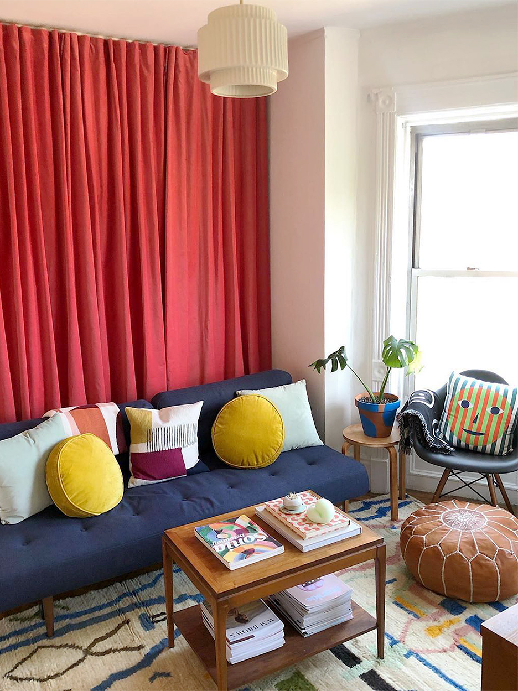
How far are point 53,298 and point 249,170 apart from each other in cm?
135

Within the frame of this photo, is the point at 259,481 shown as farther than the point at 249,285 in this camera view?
No

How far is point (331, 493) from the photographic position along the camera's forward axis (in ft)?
9.70

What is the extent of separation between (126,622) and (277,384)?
1480 mm

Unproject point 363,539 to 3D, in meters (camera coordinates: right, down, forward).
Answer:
(0.36, 0.67, 2.16)

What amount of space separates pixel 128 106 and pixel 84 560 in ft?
7.13

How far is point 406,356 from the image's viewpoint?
3168 millimetres

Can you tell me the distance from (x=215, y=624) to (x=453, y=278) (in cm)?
231

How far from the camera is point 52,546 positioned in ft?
7.70

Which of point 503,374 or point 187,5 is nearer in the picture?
point 187,5

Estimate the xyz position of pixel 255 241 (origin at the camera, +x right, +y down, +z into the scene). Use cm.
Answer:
(-2, -62, 370)

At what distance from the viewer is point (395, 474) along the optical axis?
3117 mm

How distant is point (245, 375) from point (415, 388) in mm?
997

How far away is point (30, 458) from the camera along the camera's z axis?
2.54m

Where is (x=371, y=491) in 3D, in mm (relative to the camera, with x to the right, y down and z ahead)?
(650, 845, 3605)

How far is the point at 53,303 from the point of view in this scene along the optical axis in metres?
3.05

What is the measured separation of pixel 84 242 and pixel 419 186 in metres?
1.83

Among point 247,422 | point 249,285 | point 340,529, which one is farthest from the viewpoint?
point 249,285

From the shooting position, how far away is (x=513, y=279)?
3268mm

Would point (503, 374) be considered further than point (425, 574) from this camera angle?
Yes

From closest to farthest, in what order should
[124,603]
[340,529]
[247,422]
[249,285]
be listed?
[340,529] < [124,603] < [247,422] < [249,285]

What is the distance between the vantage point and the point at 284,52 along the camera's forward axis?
72.8 inches

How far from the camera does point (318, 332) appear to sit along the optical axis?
137 inches
